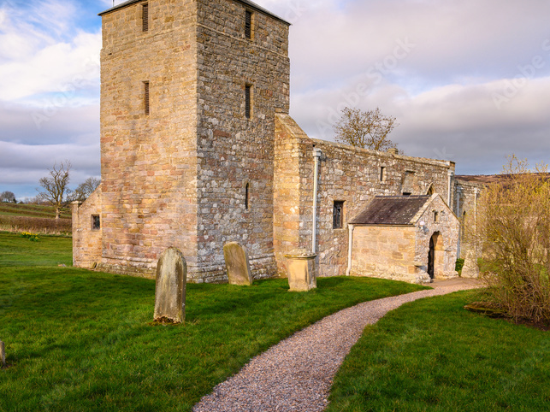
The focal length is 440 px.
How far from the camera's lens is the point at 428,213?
17.1m

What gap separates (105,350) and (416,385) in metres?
5.04

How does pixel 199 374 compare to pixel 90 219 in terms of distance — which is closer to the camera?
pixel 199 374

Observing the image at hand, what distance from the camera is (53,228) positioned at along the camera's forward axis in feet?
127

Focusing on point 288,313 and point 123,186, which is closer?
point 288,313

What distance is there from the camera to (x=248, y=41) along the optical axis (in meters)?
16.5

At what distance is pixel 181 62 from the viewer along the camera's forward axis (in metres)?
15.1

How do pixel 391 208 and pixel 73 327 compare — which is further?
pixel 391 208

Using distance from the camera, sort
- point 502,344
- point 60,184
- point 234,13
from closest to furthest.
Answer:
point 502,344
point 234,13
point 60,184

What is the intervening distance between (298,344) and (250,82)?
1109 centimetres

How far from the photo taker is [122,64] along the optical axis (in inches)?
658

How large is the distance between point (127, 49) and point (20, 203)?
56253 mm

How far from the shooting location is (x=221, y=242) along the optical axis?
15.4 meters

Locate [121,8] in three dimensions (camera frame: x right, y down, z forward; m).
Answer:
(-5.51, -7.17, 16.73)

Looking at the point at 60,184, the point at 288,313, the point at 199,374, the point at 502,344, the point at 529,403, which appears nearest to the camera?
the point at 529,403

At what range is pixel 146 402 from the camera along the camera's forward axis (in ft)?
18.0

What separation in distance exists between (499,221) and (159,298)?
780 cm

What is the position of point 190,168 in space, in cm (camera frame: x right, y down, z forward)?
(-274, -121, 1478)

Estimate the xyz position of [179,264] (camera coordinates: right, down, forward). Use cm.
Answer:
(-197, 122, 928)

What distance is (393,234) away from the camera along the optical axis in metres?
17.0

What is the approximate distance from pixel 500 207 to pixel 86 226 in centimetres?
1631

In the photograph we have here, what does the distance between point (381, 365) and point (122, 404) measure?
149 inches

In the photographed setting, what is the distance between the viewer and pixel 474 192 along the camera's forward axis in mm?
26609
